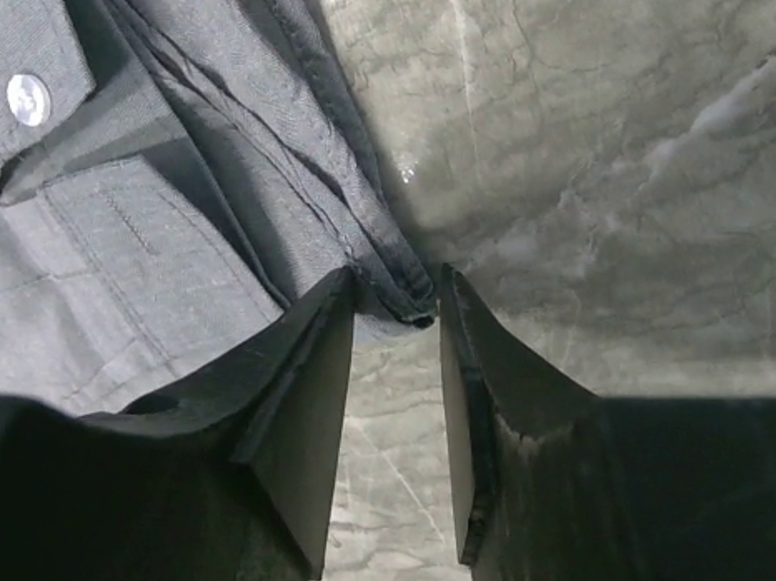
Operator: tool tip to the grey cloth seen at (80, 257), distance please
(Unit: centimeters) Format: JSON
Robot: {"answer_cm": 9.0}
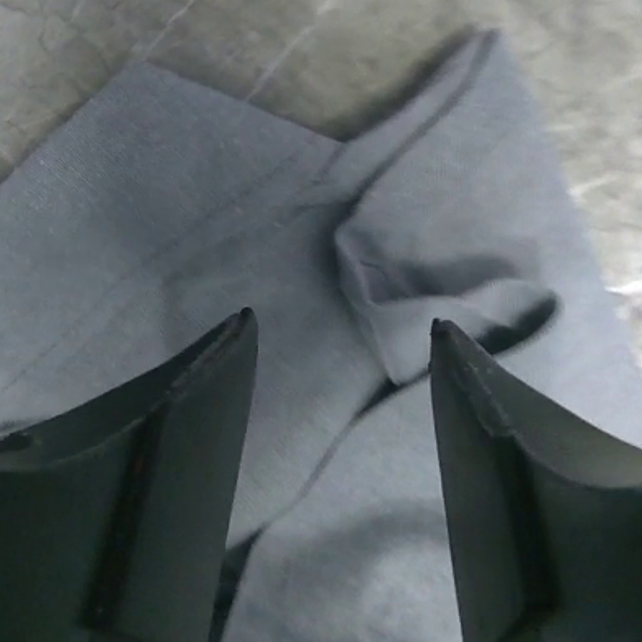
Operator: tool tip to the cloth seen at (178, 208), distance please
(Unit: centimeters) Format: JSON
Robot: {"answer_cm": 4.9}
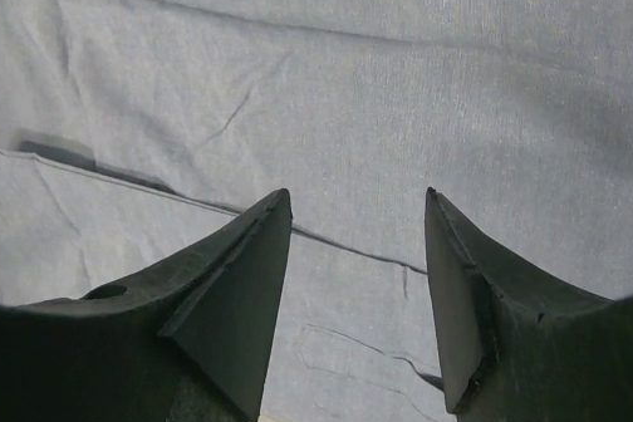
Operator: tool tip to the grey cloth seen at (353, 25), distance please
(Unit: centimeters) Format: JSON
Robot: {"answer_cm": 10.0}
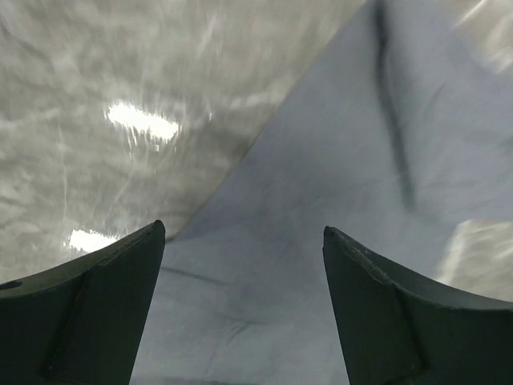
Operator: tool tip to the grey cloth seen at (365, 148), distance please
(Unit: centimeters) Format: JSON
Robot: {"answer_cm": 12.6}
